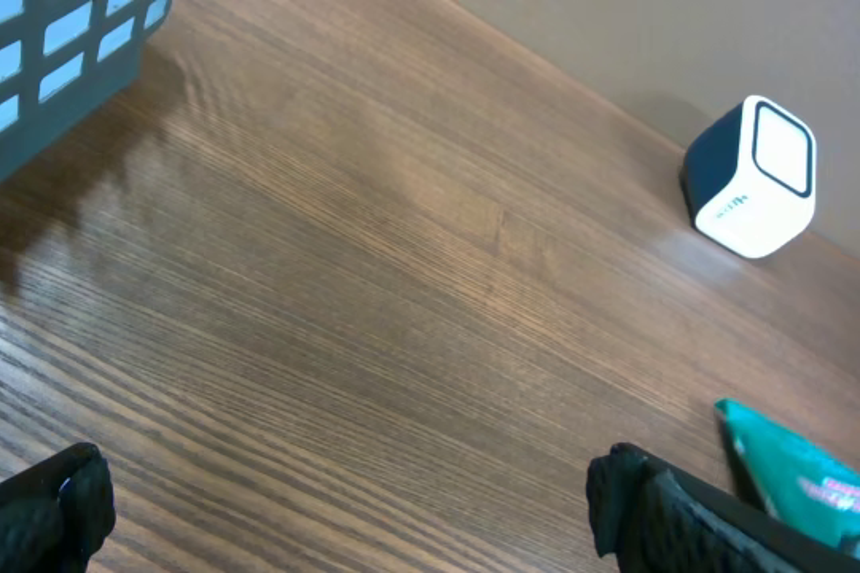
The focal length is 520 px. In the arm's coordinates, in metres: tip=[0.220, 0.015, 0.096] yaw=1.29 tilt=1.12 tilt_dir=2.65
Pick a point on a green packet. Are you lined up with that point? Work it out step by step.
Green packet: at (811, 491)
Spot straight below the gripper: (225, 554)
Offset right in the image ≈ 0.324 m
Offset up in the image ≈ 0.051 m
Image right, in the arm's axes = (cos(yaw), sin(yaw)) = (cos(1.29), sin(1.29)) = (0.277, 0.961)
Image up, in the arm's axes = (-sin(yaw), cos(yaw)) = (-0.961, 0.277)
Move = offset right × image right + offset up × image up = 0.324 × (0.277, 0.961) + 0.051 × (-0.961, 0.277) = (0.041, 0.325) m
New position = tip + move = (0.220, 0.015) + (0.041, 0.325) = (0.261, 0.340) m
Distance to move = √(0.041² + 0.325²) = 0.328 m
Lined up (within 0.02 m)? 0.328 ≥ 0.02, so no
